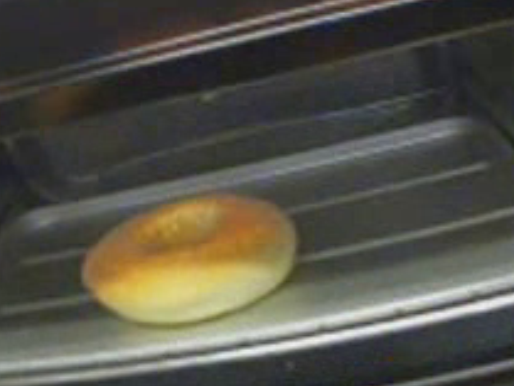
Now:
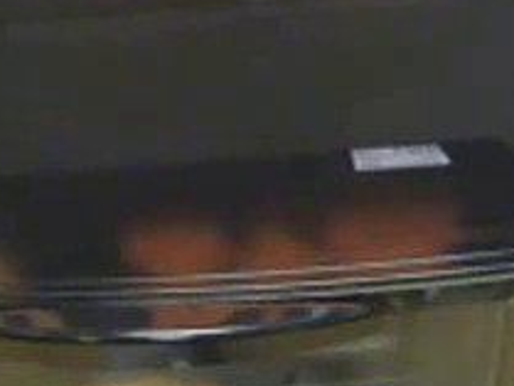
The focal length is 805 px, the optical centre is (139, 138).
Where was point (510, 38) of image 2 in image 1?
out of view
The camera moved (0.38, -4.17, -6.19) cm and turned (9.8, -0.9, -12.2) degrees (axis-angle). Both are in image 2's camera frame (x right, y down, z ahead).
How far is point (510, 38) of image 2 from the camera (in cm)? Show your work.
Same point in image 1: out of view, so can't triangulate
Estimated depth ≈ 71.6 cm
